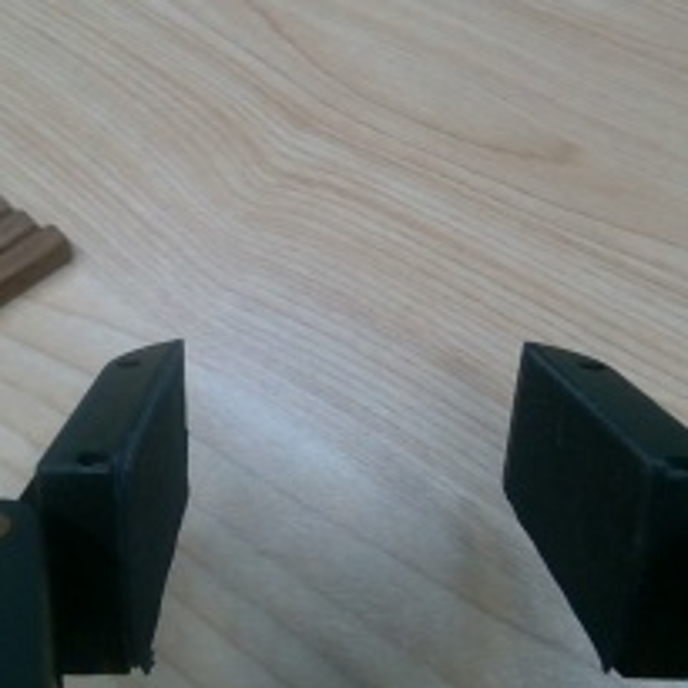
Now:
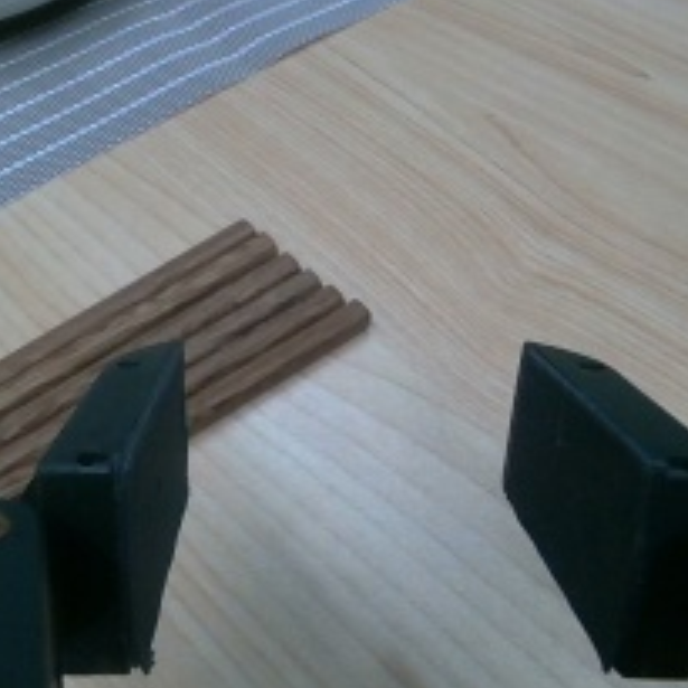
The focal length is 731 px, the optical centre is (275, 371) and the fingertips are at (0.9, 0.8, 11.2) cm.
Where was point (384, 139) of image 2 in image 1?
[119, 35]
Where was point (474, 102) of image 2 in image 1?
out of view
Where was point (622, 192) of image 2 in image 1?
[396, 71]
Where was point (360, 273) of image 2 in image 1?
[71, 192]
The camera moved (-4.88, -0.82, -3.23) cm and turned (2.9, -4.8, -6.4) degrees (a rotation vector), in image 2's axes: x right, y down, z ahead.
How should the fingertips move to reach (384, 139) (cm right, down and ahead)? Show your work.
Same point in image 1: (119, 35)
Lens distortion: small
Without the rotation = (119, 35) rotated by (-2.9, 4.8, 6.4) degrees = (219, 71)
Shift in x = 219 - 384 = -165 px
Pixels from centre = 219 - 275 = -56 px
Depth = (focal length * move right - pixels from centre * move ahead) / shift = (731 * (-4.88) - (-56) * (-3.23)) / (-165) = (-3567.28 - 180.88) / (-165) = -3748.16 / (-165) = 22.7 cm
Right of the camera = (x - centre x) * depth / focal length = (384 - 275) * 22.7 / 731 = 3.4 cm
Down from the camera = (y - centre y) * depth / focal length = (139 - 371) * 22.7 / 731 = -7.2 cm
Offset = (right, down, depth) - fingertips = (3.4, -7.2, 22.7) - (0.9, 0.8, 11.2) = (2.5, -8.0, 11.5) cm
Between the fingers? no
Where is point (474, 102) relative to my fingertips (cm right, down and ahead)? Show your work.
Same point in image 1: out of view, so can't triangulate
Depth ≈ 23.7 cm
Right of the camera = (x - centre x) * depth / focal length = (474 - 275) * 23.7 / 731 = 6.5 cm
Down from the camera = (y - centre y) * depth / focal length = (102 - 371) * 23.7 / 731 = -8.7 cm
Offset = (right, down, depth) - fingertips = (6.5, -8.7, 23.7) - (0.9, 0.8, 11.2) = (5.6, -9.5, 12.5) cm
Between the fingers? no
